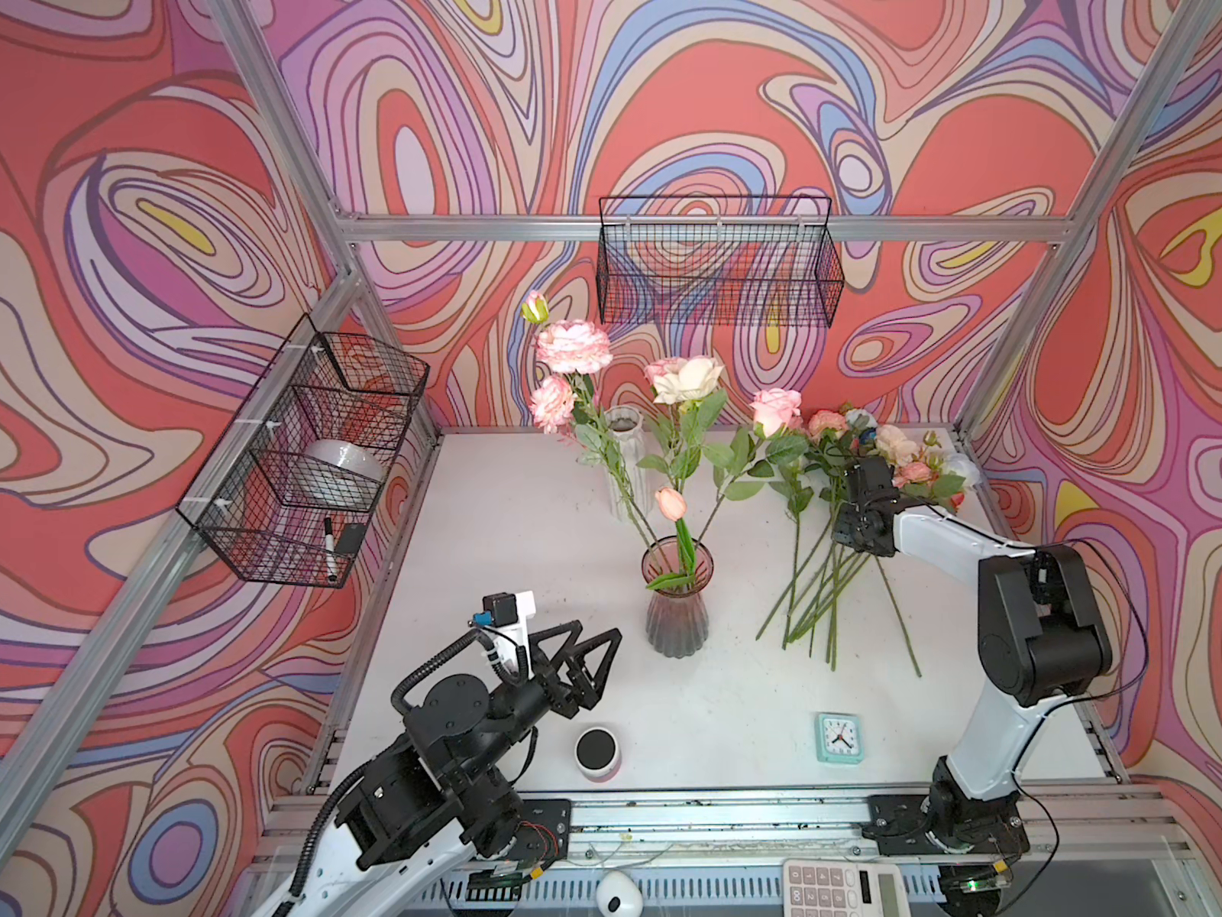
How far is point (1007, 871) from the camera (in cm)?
71.5
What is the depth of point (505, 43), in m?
0.759
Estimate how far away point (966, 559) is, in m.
0.593
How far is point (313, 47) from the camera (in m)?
0.744
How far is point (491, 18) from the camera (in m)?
0.738
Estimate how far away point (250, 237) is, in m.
0.746
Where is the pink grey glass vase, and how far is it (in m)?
(678, 571), 0.803 m
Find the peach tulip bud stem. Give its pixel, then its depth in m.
(672, 503), 0.725 m
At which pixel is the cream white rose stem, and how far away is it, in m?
(685, 385), 0.689 m
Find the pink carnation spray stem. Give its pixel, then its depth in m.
(568, 351), 0.579 m
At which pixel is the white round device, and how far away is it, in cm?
(619, 895), 68.1 cm
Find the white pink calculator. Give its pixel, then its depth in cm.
(811, 888), 69.5 cm
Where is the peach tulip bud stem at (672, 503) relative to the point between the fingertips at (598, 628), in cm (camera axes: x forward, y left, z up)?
5.0, -8.9, 14.9
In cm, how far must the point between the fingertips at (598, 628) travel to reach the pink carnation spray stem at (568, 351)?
32.6
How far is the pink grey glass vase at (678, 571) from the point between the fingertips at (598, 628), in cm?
16.8
